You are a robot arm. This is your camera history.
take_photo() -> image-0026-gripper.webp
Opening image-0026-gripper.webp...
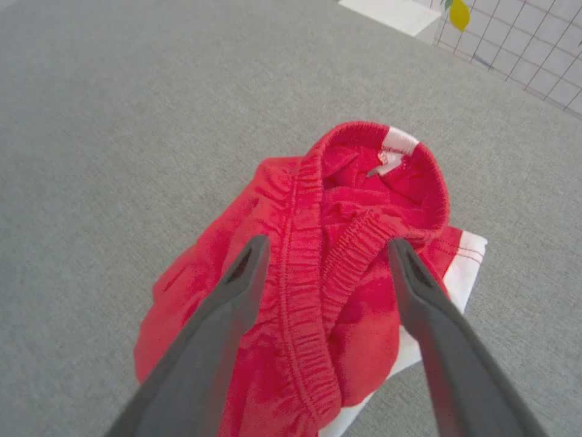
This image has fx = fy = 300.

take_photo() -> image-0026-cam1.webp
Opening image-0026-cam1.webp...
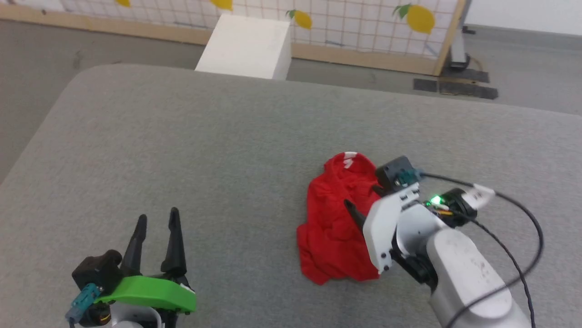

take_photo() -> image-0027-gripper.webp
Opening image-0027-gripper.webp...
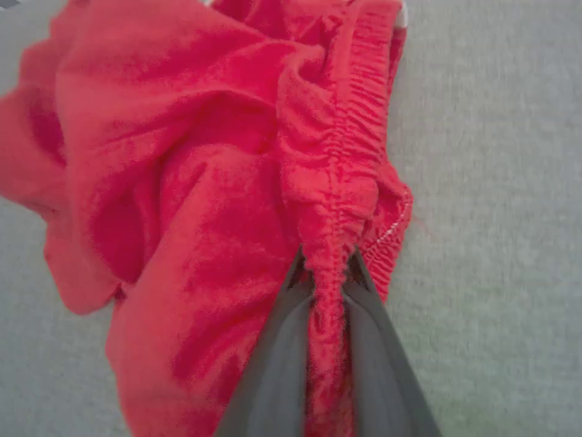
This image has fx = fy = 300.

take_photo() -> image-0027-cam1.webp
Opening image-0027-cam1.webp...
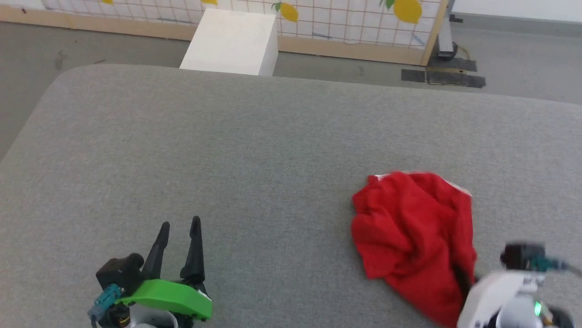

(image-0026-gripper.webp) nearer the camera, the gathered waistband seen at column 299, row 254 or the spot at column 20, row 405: gathered waistband seen at column 299, row 254
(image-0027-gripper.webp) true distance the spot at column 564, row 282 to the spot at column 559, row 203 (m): 0.029
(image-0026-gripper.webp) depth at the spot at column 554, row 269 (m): 0.172
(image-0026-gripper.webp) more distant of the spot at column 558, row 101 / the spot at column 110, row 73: spot at column 558, row 101
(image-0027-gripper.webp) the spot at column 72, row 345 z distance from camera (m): 0.161
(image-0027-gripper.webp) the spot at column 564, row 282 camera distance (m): 0.095
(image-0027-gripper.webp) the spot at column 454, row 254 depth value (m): 0.109
